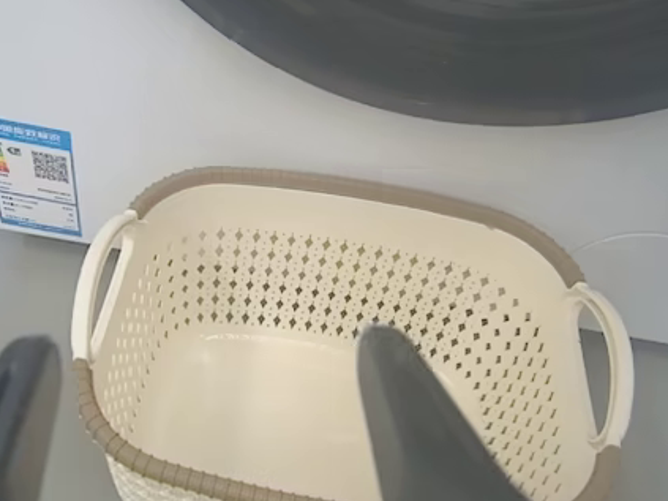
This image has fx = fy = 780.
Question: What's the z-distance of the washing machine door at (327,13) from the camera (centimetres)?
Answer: 37.6

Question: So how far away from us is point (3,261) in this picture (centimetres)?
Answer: 57.2

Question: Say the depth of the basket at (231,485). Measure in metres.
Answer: 0.343

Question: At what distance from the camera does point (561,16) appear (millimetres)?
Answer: 375

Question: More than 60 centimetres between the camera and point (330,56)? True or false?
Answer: false

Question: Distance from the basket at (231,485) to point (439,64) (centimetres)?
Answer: 22.4

